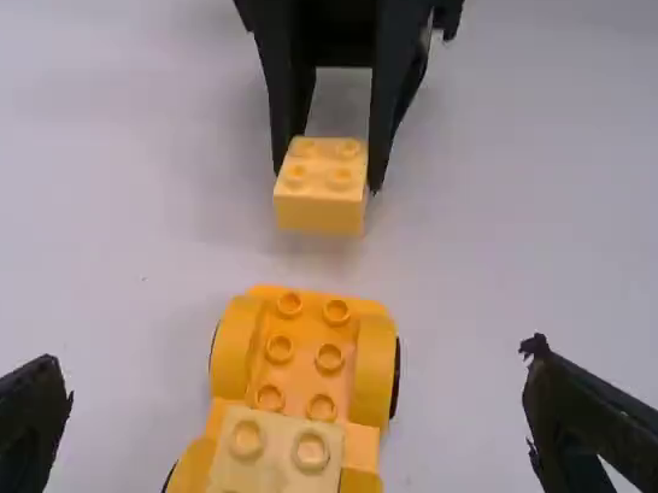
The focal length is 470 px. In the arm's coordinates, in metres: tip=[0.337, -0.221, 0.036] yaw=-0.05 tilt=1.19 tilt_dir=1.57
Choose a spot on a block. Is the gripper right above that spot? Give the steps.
Block: at (319, 194)
Going straight down, the gripper lands at: (312, 431)
Error right in the image ≈ 0.005 m
Error up in the image ≈ 0.077 m
Image right, in the arm's axes = (cos(yaw), sin(yaw)) = (cos(-0.05), sin(-0.05)) = (0.999, -0.050)
Image up, in the arm's axes = (-sin(yaw), cos(yaw)) = (0.050, 0.999)
Move = error right * image right + error up * image up = 0.005 * (0.999, -0.050) + 0.077 * (0.050, 0.999) = (0.009, 0.077) m
Goal = tip + move = (0.337, -0.221) + (0.009, 0.077) = (0.346, -0.144) m
Distance to move = sqrt(0.009^2 + 0.077^2) = 0.078 m
Lined up (within 0.02 m)? 0.078 >= 0.02, so no
